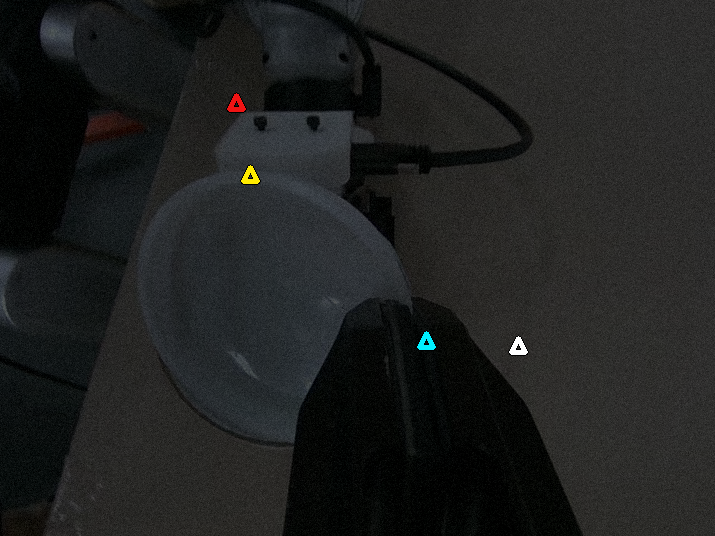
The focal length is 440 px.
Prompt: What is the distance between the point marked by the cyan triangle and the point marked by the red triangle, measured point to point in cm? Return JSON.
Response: {"answer_cm": 23.4}

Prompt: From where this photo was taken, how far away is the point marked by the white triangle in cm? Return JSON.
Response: {"answer_cm": 24.5}

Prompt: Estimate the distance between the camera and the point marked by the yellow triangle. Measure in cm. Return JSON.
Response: {"answer_cm": 10.3}

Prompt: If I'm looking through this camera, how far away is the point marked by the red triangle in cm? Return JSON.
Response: {"answer_cm": 25.9}

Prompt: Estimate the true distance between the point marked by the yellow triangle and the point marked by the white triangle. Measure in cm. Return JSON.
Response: {"answer_cm": 19.5}

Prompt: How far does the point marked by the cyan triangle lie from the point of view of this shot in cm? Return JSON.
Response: {"answer_cm": 7.2}

